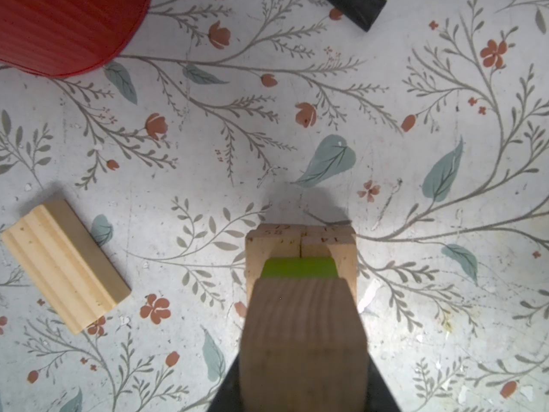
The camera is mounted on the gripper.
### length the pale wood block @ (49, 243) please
60 mm

